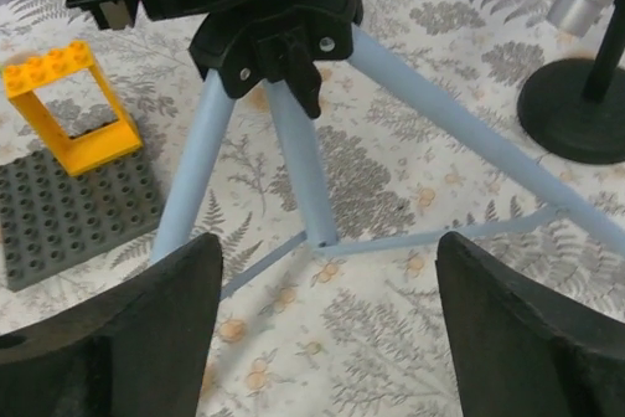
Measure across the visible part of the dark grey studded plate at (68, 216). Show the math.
True size: about 12.3 cm
Opposite edges: (2, 231), (150, 171)
Size in the image = sqrt((150 - 2)^2 + (231 - 171)^2) = 160 px
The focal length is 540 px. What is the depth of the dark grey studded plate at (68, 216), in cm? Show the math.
Distance from the camera = focal length * true size / size in the image = 540 * 12.3 / 160 = 41.5 cm
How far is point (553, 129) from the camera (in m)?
0.424
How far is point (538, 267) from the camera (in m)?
0.372
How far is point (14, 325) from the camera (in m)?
0.386
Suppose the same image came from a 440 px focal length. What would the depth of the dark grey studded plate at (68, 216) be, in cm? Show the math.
Distance from the camera = focal length * true size / size in the image = 440 * 12.3 / 160 = 33.8 cm
